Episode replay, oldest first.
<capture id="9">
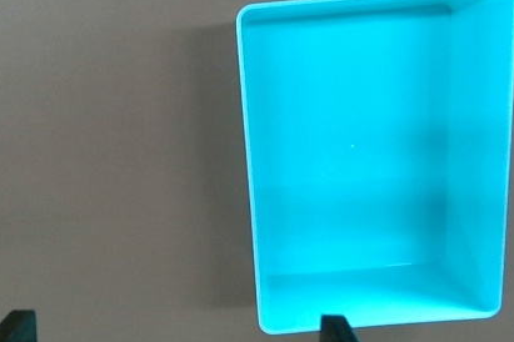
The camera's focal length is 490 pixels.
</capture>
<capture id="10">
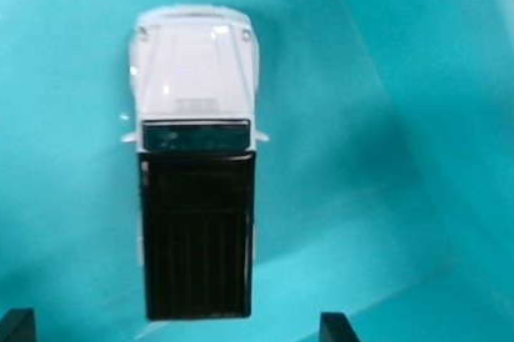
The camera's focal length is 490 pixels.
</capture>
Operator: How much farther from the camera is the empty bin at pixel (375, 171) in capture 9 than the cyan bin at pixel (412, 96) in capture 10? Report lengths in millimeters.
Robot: 347 millimeters
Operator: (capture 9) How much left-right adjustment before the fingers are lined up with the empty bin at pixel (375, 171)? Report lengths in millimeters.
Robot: 197 millimeters right
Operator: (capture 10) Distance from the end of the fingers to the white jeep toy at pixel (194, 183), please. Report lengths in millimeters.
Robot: 48 millimeters
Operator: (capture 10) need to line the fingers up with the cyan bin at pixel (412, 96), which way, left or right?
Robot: Right
